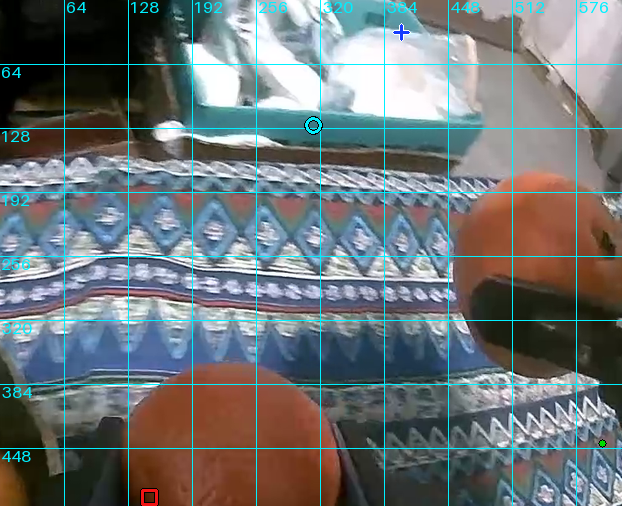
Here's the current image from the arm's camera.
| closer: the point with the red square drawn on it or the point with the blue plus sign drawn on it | The point with the red square drawn on it |
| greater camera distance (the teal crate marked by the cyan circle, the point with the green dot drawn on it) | The teal crate marked by the cyan circle |
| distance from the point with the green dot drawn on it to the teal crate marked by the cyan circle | 391 mm |
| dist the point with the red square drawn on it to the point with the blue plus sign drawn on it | 550 mm |
